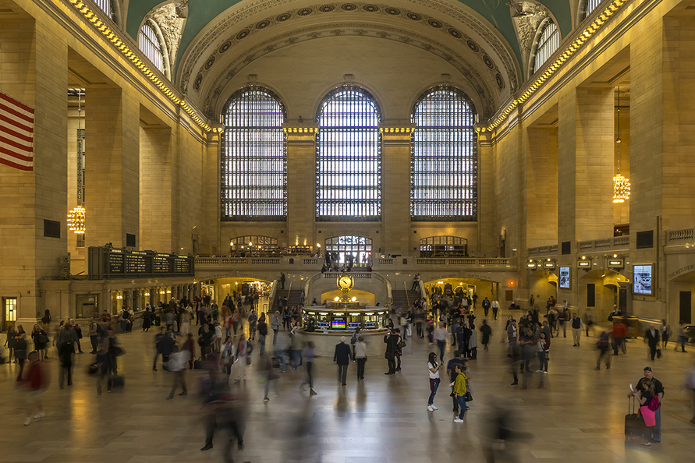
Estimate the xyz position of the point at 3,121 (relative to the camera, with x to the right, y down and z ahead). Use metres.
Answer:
(-9.79, -3.08, 17.69)

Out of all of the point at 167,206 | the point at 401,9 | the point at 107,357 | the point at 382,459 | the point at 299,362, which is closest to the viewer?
the point at 382,459

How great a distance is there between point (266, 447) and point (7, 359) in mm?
10614

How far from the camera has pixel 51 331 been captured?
19.6 meters

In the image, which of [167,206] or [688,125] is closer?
[688,125]

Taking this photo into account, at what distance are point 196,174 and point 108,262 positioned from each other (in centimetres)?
2129

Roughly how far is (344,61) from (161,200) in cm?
1878

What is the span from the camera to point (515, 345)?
12.8 meters

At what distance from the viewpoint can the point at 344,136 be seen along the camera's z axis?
48.7m

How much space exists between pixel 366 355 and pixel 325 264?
23.7 m

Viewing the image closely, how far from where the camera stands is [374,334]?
1917 cm

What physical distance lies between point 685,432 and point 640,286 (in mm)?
14283

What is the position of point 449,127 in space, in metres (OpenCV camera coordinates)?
(8.01, -8.01, 48.90)

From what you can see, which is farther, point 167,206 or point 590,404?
point 167,206

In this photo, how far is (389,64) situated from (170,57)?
1762cm

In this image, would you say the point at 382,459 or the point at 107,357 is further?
the point at 107,357

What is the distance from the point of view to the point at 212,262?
3902cm

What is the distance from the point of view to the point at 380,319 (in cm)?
2025

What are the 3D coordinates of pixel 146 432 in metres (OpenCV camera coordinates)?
(-2.89, 2.90, 8.57)

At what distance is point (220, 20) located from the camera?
38815 mm

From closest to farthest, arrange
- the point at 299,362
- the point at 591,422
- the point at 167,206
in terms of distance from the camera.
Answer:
1. the point at 591,422
2. the point at 299,362
3. the point at 167,206

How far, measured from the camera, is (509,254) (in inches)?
1565

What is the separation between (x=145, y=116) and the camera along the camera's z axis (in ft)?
112
